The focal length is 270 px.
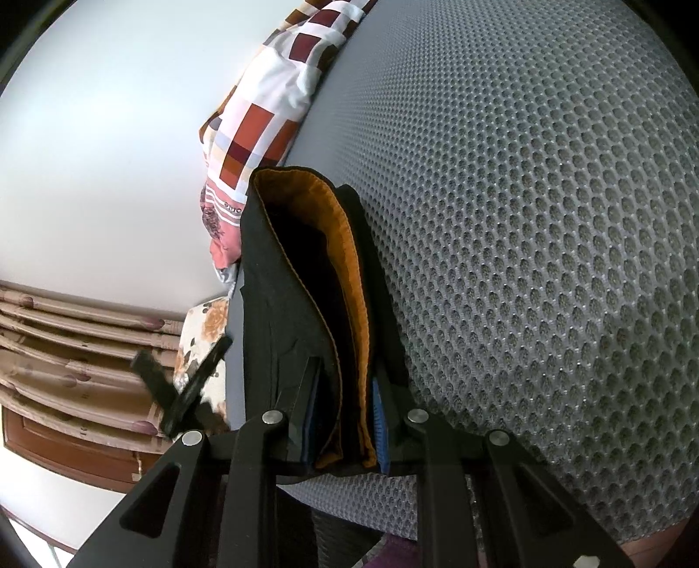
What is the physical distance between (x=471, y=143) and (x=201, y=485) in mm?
164

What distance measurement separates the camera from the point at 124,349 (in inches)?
38.44

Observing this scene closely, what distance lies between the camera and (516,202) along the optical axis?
0.267ft

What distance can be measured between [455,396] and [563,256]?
2.56 inches

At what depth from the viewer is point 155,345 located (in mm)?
1076

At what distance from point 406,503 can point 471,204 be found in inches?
5.54

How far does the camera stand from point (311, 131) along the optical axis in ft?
1.067

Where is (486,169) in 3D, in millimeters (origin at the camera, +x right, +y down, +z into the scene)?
(58, -53, 92)

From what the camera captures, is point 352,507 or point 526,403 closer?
point 526,403

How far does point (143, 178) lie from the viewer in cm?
55.3

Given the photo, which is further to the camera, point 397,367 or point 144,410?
point 144,410

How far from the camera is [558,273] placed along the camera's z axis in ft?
0.215

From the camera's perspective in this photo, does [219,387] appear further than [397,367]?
Yes

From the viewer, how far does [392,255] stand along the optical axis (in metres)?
0.144

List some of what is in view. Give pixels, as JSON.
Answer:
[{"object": "grey mesh mat", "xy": [546, 219]}, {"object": "pants", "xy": [306, 280]}]

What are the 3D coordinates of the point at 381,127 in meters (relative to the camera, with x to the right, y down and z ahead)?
(0.025, -0.126, 0.170)

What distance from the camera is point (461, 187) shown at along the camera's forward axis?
10.6cm

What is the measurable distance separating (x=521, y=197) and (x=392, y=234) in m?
0.076
